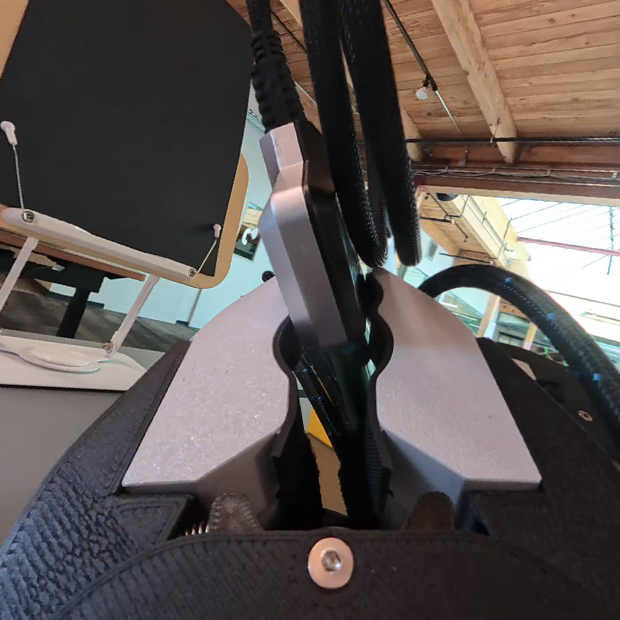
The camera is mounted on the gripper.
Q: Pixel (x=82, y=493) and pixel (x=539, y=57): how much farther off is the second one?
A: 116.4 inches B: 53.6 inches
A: A
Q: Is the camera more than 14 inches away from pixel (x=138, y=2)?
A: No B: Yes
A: B
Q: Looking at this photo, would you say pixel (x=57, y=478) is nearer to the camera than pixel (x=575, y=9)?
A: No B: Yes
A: B
